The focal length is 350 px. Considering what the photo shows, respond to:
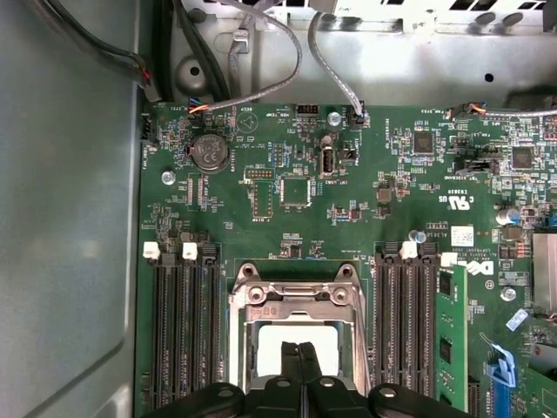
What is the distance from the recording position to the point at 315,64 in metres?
0.21

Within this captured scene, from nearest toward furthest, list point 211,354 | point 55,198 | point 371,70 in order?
point 55,198 < point 211,354 < point 371,70

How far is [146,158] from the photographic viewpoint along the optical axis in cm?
19.7

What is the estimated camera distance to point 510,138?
0.20 m

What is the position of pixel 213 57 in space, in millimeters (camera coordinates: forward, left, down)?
(213, 41, -97)

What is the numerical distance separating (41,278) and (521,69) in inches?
11.01

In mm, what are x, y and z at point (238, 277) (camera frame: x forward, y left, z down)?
(193, 23, 36)

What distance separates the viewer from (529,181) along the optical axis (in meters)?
0.20

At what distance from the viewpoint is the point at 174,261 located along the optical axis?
0.18 metres

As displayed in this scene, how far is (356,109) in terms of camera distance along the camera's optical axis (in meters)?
0.16

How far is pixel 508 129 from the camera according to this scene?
199 millimetres

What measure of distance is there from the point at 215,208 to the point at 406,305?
0.12 metres

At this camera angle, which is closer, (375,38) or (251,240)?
(251,240)

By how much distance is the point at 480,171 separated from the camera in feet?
0.64

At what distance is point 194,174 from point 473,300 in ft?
0.57

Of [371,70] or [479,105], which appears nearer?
[479,105]

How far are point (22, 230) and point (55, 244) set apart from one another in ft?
0.06

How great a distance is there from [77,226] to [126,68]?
7.2cm

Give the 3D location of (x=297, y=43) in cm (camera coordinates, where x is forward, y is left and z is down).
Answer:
(17.7, -0.9, -8.8)

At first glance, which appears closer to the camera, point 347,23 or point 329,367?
point 329,367

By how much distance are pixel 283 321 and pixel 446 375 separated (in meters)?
0.09

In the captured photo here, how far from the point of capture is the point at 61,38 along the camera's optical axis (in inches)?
5.07

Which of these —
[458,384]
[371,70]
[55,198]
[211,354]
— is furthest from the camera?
[371,70]
